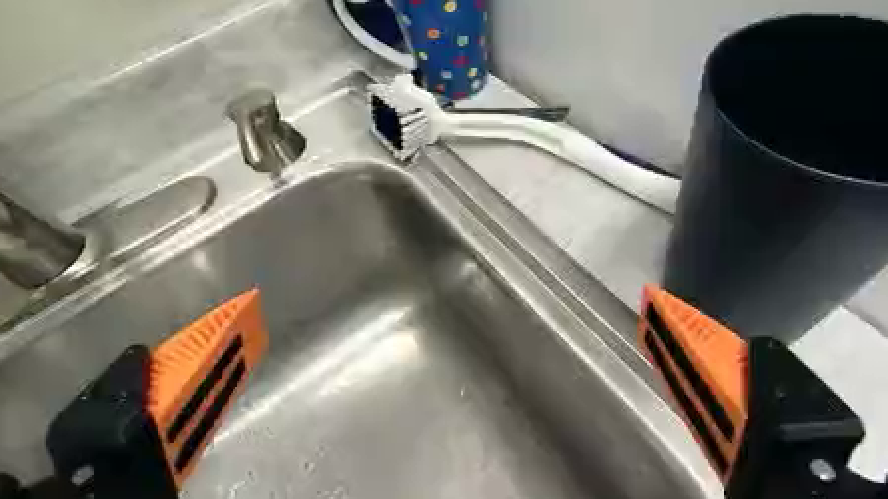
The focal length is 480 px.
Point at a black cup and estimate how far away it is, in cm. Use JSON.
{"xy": [843, 126], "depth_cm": 19.5}
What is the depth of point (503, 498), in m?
0.409
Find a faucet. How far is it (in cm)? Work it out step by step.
Location: (272, 142)
Opposite edges: (236, 98), (286, 165)
Apparent size = √((286 − 236)² + (165 − 98)²) = 84 px
Real size ≈ 6.9 cm
Depth = focal length × real size ÷ apparent size = 480 × 6.9 ÷ 84 = 39.4 cm
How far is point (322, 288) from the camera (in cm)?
47.9
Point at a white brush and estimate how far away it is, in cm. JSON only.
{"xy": [410, 120], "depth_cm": 37.3}
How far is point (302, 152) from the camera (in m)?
0.433
